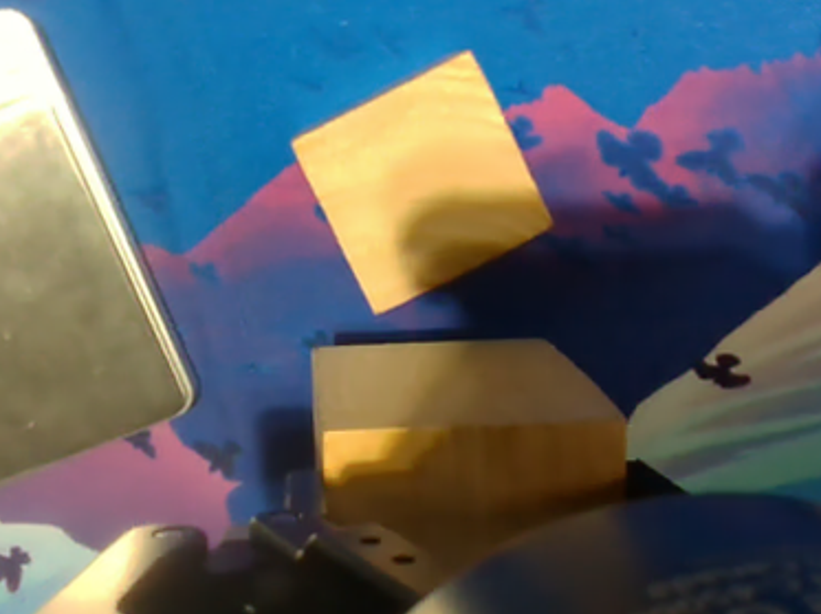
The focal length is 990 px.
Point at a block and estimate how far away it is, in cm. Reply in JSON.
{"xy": [412, 168], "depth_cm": 23.9}
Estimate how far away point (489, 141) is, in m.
0.236
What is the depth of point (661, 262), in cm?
29.1
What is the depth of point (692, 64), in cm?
28.0
